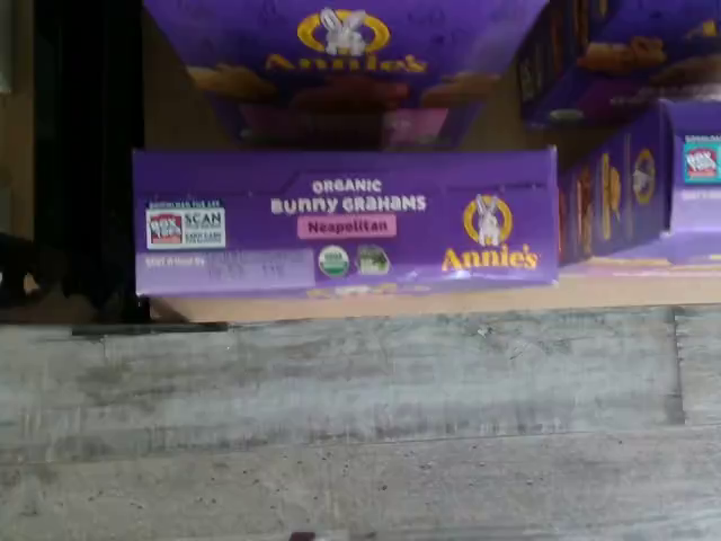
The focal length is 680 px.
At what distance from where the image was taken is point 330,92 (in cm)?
31.1

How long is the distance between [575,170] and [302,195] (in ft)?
0.518

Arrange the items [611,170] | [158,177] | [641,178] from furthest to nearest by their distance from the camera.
[611,170] → [641,178] → [158,177]

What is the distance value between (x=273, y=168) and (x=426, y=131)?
0.587ft

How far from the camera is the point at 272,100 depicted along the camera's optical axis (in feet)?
1.065

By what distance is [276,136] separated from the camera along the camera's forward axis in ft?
1.281

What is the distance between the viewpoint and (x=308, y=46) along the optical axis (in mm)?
262

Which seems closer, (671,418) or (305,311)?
(305,311)

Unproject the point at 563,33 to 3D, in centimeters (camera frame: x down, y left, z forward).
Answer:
(-12.3, -9.6, 33.9)

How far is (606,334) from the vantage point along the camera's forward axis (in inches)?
19.19

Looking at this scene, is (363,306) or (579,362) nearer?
(363,306)

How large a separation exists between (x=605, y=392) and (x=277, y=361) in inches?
9.21

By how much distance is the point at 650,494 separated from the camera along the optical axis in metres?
0.477

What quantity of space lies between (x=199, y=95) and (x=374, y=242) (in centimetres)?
25.5

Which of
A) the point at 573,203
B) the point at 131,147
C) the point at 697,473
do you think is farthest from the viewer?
the point at 697,473

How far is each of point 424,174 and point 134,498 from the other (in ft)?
1.202

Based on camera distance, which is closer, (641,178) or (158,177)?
(158,177)

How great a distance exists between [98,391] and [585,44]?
15.13 inches

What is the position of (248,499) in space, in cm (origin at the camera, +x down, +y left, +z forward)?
(15.1, 8.5, 47.6)

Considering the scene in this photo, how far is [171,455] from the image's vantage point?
0.479 meters

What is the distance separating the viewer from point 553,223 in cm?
21.7

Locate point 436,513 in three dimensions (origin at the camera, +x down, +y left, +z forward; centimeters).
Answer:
(16.0, -4.6, 47.5)

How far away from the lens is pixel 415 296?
411 mm
